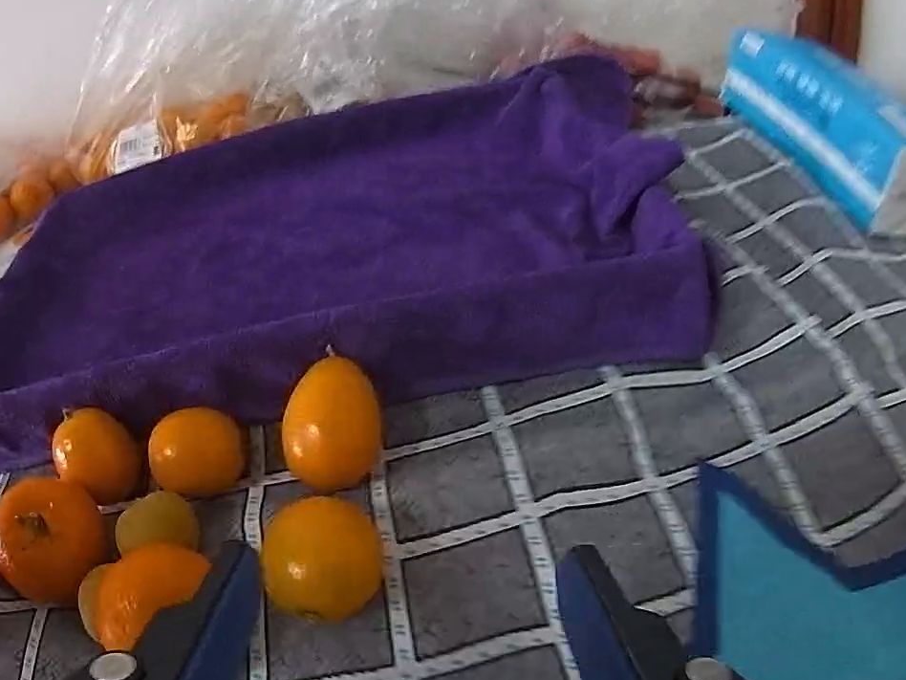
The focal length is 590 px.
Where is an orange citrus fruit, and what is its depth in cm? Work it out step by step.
Position in the image: (319, 561)
Endpoints: (321, 496), (321, 620)
Span in the image = 620 - 496 = 124 px
Physical span ≈ 3.4 cm
Distance from the camera = focal length × physical span / span in the image = 590 × 3.4 / 124 = 16.2 cm
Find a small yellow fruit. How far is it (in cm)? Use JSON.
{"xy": [160, 518], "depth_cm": 16.7}
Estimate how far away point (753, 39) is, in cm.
26.2
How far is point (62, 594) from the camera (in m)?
0.16
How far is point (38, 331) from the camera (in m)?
0.27
